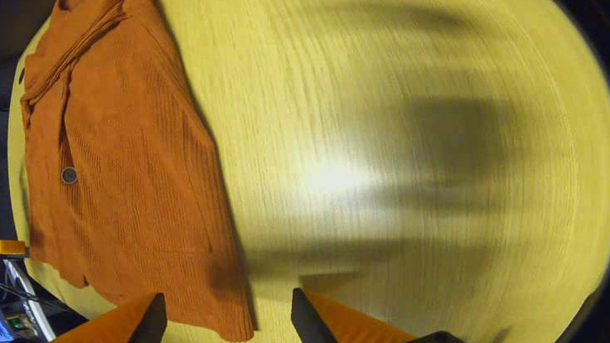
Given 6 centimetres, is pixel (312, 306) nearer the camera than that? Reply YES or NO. NO
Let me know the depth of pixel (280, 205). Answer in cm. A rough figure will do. about 16 centimetres
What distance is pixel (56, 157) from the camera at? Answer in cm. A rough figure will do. about 21 centimetres
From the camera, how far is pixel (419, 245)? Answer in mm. about 131 millimetres
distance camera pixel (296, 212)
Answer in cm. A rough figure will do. about 15 centimetres
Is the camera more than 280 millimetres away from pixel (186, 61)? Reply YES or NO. NO
